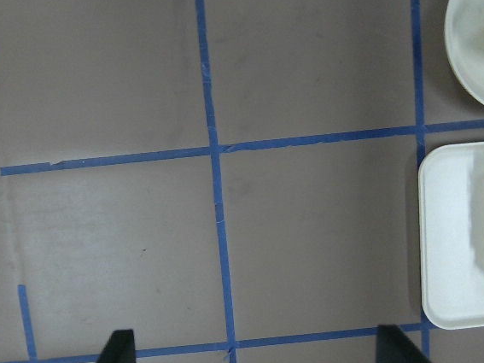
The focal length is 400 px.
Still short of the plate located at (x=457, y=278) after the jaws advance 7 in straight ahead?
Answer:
Yes
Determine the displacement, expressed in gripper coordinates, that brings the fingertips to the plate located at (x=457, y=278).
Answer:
10.5 in right, 3.1 in down, 12.0 in forward
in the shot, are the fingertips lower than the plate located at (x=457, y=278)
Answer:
Yes
